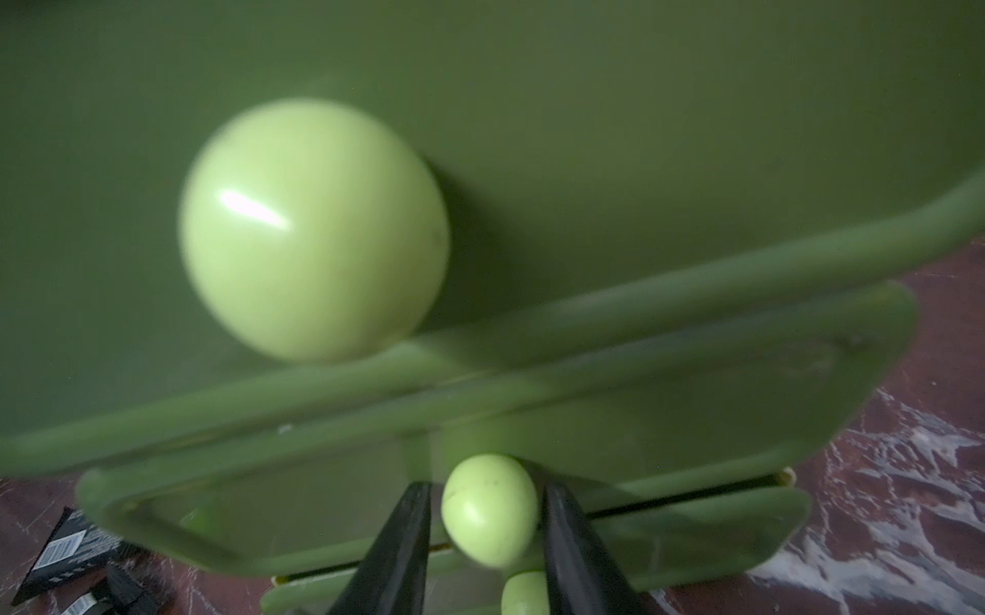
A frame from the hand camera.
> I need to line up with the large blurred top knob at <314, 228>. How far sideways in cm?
1.9 centimetres left
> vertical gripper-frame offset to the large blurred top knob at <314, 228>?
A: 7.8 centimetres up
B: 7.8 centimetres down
A
